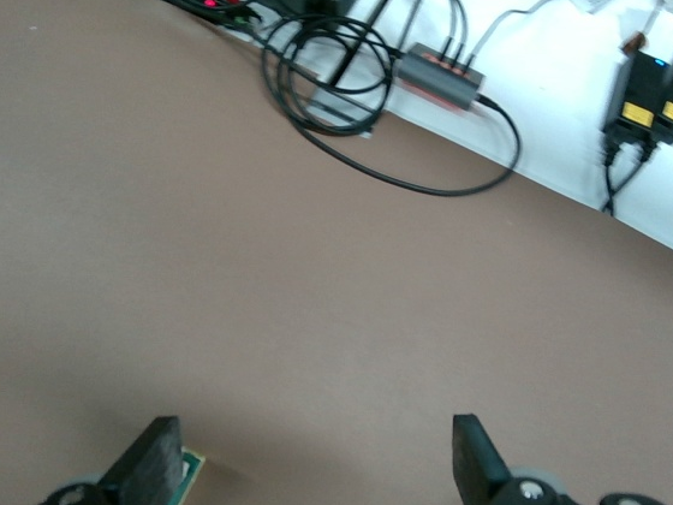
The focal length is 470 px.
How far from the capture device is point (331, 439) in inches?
16.50

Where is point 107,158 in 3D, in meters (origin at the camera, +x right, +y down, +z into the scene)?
(-0.236, -0.097, 0.486)

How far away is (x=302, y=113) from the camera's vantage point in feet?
1.679

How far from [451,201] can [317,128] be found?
0.164 meters

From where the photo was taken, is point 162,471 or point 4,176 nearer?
point 162,471

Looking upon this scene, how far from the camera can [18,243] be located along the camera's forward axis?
45.2 centimetres

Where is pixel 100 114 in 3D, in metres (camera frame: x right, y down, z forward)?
(-0.251, -0.146, 0.500)

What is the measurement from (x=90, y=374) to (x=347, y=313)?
0.241 meters

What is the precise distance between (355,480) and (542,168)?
0.387 m

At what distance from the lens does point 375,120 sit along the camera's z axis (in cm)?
52.0

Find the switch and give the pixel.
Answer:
[186, 482]

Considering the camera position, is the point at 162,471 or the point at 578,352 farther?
the point at 578,352

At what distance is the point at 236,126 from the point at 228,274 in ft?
0.541

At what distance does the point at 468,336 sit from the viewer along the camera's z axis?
457mm

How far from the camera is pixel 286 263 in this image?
0.465m

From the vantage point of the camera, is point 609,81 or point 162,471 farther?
point 609,81

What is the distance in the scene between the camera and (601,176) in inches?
20.76

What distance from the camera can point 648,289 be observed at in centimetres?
48.6
